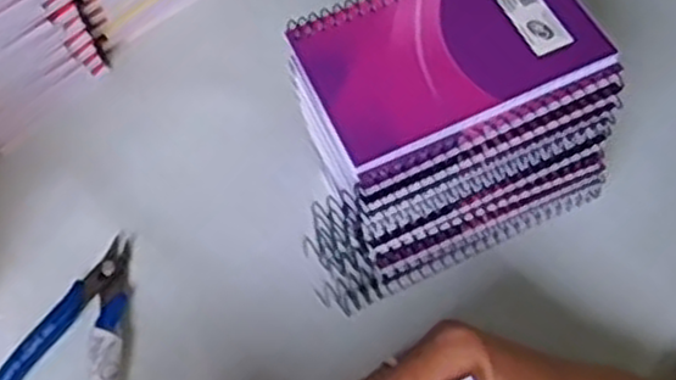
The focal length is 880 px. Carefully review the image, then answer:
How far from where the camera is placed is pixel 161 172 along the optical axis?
1.670 feet

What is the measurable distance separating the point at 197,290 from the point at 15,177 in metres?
0.135

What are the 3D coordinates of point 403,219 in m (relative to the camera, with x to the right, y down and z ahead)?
(0.031, 0.014, 0.416)

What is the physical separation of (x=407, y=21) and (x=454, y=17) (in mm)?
22

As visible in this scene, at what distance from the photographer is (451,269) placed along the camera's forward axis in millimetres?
459

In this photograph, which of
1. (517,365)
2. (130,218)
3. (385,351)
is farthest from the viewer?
(130,218)

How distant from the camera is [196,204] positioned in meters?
0.498

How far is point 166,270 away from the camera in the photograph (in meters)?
0.482

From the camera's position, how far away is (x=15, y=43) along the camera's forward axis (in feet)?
1.594

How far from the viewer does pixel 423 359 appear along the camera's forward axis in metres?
0.369

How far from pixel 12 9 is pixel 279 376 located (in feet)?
0.777

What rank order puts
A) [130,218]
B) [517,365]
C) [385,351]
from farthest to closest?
1. [130,218]
2. [385,351]
3. [517,365]

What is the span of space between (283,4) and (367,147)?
0.205 metres

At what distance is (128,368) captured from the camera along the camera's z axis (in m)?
0.457

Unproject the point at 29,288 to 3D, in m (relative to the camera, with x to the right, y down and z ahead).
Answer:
(-0.165, 0.052, 0.484)

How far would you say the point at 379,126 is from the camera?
0.380 metres

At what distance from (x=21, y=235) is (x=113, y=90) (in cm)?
10.1

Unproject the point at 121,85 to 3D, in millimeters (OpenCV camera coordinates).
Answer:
(-131, -63, 537)

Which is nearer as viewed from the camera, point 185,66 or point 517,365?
point 517,365

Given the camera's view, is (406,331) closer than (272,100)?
Yes

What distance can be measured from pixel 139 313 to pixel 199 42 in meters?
0.172

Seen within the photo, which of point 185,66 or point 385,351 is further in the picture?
point 185,66

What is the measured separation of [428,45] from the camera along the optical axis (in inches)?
15.56
